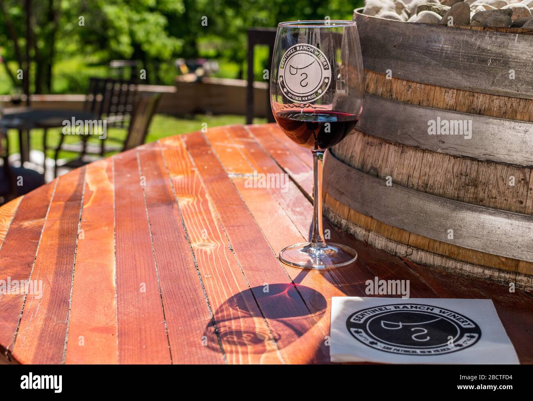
The spot at pixel (461, 301) — depth? -> ~78.0cm
Which lies at a shorter distance from the camera: the spot at pixel (403, 51) or the white napkin? -> the white napkin
depth from camera for the wine glass -> ~79.6cm
Using depth, how far is the spot at pixel (508, 263) from the white napkin @ (417, 331)? -> ~13.0cm
Distance of the spot at pixel (508, 263) from the lens? -> ~80.7cm
